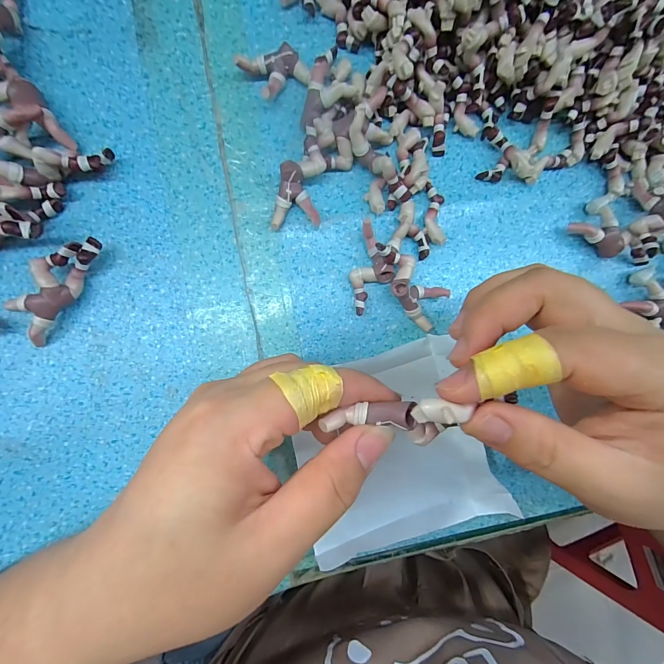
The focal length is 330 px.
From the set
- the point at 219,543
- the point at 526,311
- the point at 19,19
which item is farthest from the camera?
the point at 19,19

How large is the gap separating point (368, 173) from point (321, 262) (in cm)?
6.3

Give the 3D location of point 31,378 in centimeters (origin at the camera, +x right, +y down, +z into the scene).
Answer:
(-17.0, 2.6, 18.6)

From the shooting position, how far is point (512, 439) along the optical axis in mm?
113

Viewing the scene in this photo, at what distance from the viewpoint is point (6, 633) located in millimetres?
104

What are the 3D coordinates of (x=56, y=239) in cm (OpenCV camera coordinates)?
(-15.7, -5.2, 18.7)

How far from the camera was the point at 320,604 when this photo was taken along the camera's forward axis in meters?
0.299

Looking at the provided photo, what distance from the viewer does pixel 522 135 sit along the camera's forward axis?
0.215 m

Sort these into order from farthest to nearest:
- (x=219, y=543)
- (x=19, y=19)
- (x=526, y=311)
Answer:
1. (x=19, y=19)
2. (x=526, y=311)
3. (x=219, y=543)

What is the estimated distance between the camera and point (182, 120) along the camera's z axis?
0.628ft

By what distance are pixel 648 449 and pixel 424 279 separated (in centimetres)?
13.1

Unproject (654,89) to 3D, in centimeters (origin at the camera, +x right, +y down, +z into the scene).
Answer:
(19.1, -14.4, 19.5)

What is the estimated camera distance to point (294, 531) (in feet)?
0.347

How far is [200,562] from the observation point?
0.094 metres

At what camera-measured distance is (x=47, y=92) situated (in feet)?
0.598

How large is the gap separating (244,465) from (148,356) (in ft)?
0.408

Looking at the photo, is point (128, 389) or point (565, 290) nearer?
point (565, 290)

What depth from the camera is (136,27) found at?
0.187 metres

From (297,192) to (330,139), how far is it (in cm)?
3.6

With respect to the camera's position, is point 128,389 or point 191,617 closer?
point 191,617

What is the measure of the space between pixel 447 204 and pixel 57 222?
230mm

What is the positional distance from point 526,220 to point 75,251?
0.878ft

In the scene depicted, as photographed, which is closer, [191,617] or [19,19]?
[191,617]
